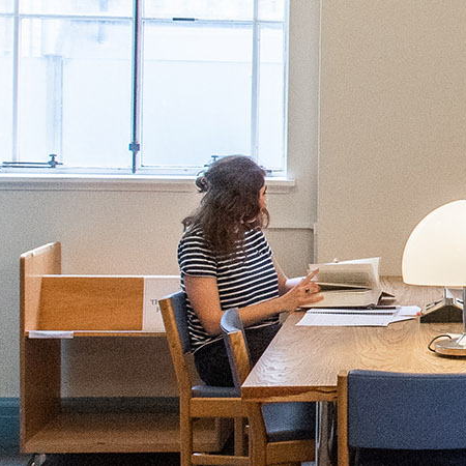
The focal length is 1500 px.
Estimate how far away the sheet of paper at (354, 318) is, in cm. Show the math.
Edges: (300, 319), (413, 318)
Physical size ~ 32.7 cm
Size in pixels = sqrt((413 - 300)**2 + (319 - 318)**2) = 113 px
Distance from the camera = focal length * physical size / size in pixels = 1500 * 32.7 / 113 = 434.1 cm
